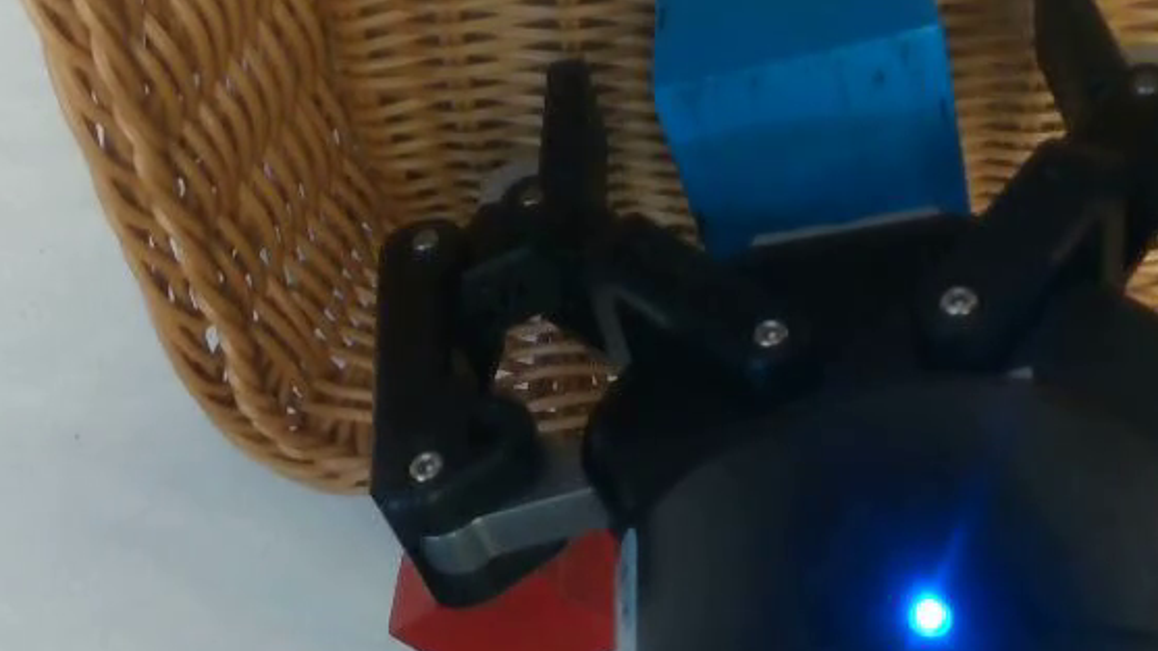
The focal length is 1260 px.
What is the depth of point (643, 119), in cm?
28.1
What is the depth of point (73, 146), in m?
0.306
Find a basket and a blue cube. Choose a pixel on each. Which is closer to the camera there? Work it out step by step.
Basket: at (240, 28), depth ≈ 24.3 cm
Blue cube: at (805, 82), depth ≈ 21.4 cm
Depths: 21.4 < 24.3
Closer to the camera: blue cube
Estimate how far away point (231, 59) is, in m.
0.243
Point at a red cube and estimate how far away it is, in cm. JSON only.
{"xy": [499, 620], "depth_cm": 34.1}
